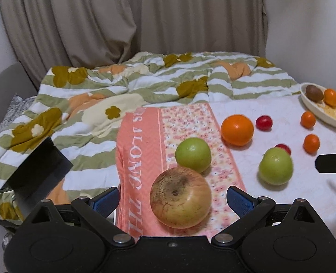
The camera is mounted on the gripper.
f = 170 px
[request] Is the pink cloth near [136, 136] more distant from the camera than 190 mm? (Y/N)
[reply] Y.
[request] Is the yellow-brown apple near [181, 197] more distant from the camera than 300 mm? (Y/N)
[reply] N.
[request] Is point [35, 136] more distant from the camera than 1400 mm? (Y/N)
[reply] N.
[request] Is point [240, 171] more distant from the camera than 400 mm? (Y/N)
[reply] N.
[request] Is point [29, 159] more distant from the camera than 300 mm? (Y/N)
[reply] Y.
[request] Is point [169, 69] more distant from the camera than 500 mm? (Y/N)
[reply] Y.
